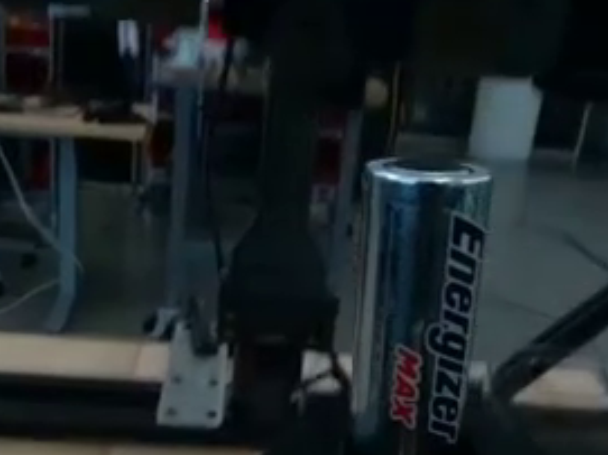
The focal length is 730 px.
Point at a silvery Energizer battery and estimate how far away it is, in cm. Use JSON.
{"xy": [429, 193], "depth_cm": 7.9}
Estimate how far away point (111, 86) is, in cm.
299.5
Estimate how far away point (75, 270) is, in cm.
278.3
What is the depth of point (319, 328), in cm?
53.5
